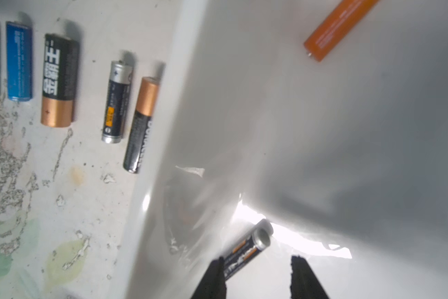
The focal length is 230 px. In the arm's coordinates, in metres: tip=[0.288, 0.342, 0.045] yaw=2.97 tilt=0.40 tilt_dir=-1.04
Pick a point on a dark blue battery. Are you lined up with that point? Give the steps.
Dark blue battery: at (19, 32)
Where the gripper would land: (266, 229)
Error right in the picture: about -0.153 m
Error up in the picture: about 0.098 m
Picture right, in the arm's axes = (cos(yaw), sin(yaw)) = (cos(2.97), sin(2.97)) = (-0.985, 0.171)
Picture up, in the arm's axes = (-sin(yaw), cos(yaw)) = (-0.171, -0.985)
Move = error right * picture right + error up * picture up = -0.153 * (-0.985, 0.171) + 0.098 * (-0.171, -0.985) = (0.134, -0.123) m
Goal = tip + move = (0.288, 0.342) + (0.134, -0.123) = (0.422, 0.219) m
Distance to move = sqrt(0.134^2 + (-0.123)^2) = 0.182 m
Lined up (within 0.02 m)? 0.182 >= 0.02, so no
